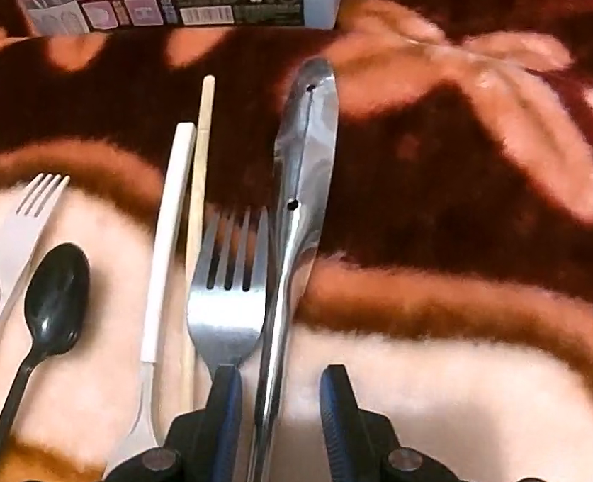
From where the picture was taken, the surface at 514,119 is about 15.6 cm away.
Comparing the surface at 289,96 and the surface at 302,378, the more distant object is the surface at 289,96.
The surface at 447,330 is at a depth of 12.9 cm.
